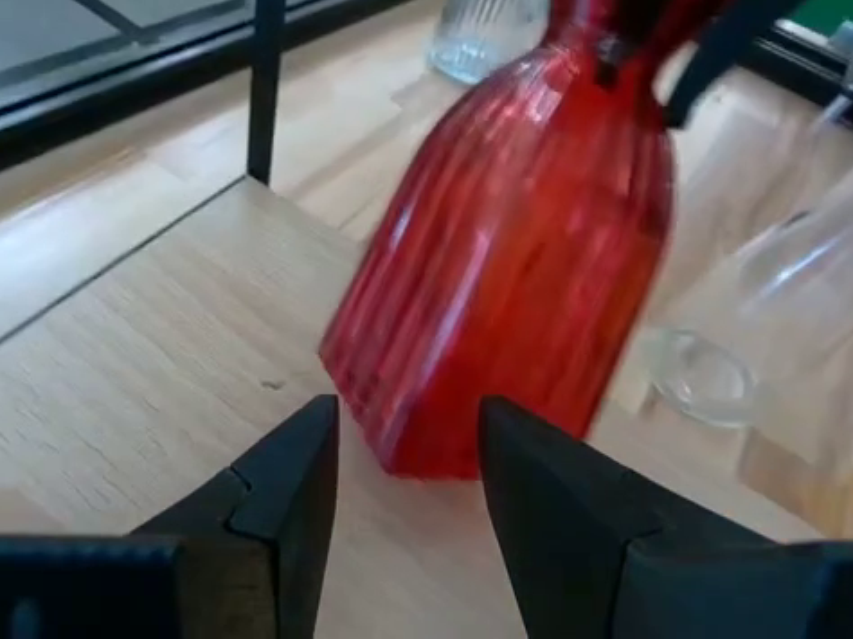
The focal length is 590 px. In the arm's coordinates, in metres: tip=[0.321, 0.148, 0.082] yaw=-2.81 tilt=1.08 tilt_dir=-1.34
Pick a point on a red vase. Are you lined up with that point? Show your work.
Red vase: at (490, 306)
Where the gripper would land if lowered vertically: (399, 457)
Error right in the picture ≈ 0.012 m
Error up in the picture ≈ 0.019 m
Picture right, in the arm's axes = (cos(yaw), sin(yaw)) = (cos(-2.81), sin(-2.81)) = (-0.946, -0.326)
Picture up, in the arm's axes = (-sin(yaw), cos(yaw)) = (0.326, -0.946)
Move = error right × picture right + error up × picture up = 0.012 × (-0.946, -0.326) + 0.019 × (0.326, -0.946) = (-0.005, -0.022) m
Goal = tip + move = (0.321, 0.148) + (-0.005, -0.022) = (0.316, 0.126) m
Distance to move = √((-0.005)² + (-0.022)²) = 0.023 m
Lined up (within 0.02 m)? 0.023 ≥ 0.02, so no
